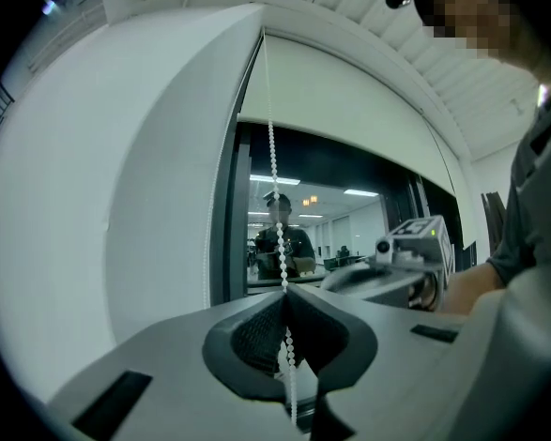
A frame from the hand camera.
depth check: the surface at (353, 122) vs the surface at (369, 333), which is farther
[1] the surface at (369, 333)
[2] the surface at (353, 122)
[2] the surface at (353, 122)

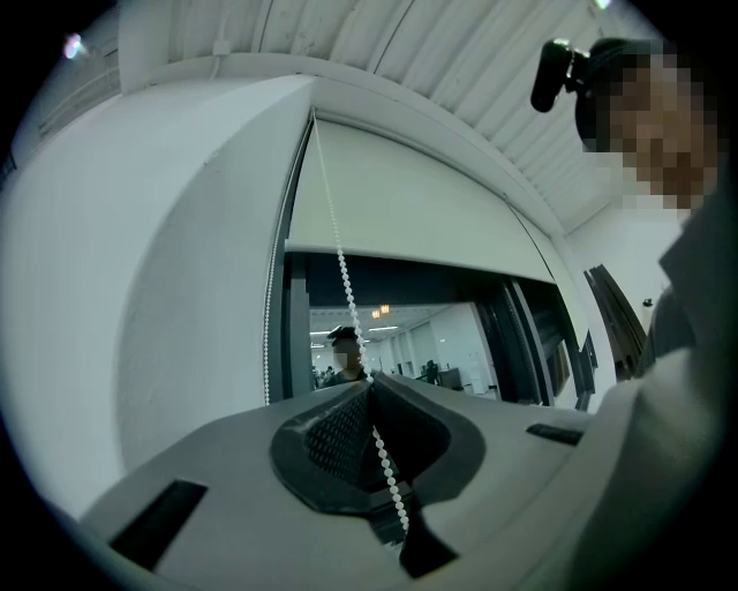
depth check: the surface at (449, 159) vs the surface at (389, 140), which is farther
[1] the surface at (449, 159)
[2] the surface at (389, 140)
[1] the surface at (449, 159)

